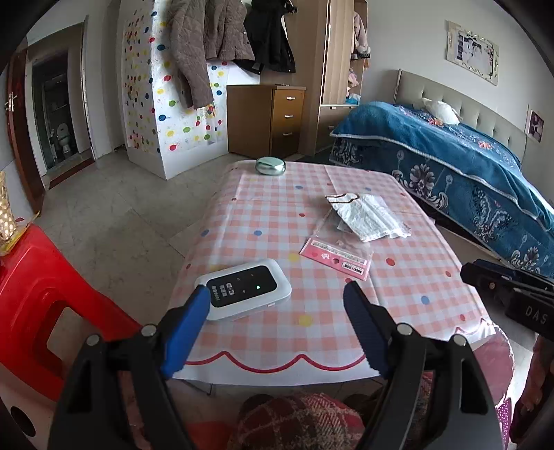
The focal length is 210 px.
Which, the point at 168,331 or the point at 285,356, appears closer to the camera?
the point at 168,331

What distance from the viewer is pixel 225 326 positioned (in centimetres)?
19.1

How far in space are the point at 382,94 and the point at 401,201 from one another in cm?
234.9

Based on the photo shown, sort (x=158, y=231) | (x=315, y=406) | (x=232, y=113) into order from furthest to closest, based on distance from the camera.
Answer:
1. (x=232, y=113)
2. (x=158, y=231)
3. (x=315, y=406)

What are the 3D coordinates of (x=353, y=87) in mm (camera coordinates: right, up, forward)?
(897, 1722, 1943)

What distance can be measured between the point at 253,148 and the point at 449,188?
133.3 centimetres

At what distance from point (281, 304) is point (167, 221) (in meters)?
0.956

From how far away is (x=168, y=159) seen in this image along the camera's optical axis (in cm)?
123.9

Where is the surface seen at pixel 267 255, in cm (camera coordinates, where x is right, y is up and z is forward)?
(-1.2, -2.7, 26.8)

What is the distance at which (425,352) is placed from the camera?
0.053 metres

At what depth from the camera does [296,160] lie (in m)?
1.567

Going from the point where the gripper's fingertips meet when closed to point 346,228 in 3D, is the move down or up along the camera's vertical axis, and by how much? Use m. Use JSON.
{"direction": "up", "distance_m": 0.043}

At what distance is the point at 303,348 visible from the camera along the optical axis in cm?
17.9

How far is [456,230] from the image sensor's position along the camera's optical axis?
556 mm

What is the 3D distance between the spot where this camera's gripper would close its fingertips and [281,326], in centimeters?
8.6

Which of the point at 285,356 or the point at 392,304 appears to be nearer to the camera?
the point at 285,356

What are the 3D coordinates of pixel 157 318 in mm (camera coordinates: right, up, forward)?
(-401, -285, 600)

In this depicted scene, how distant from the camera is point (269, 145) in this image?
55.74 inches

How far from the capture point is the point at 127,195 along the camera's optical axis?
1.164 metres

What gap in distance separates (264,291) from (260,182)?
0.879 feet

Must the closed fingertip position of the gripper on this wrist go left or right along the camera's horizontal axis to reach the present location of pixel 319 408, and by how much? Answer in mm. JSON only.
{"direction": "right", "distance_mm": 39}

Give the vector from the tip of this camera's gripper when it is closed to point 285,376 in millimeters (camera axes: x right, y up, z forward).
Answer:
(8, -91, 28)

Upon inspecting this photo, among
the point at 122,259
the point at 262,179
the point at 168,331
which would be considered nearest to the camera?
the point at 168,331

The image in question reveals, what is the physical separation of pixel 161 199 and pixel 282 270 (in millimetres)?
1140

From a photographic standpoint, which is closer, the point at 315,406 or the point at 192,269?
the point at 315,406

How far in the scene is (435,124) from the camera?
134.3cm

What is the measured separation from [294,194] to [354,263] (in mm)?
183
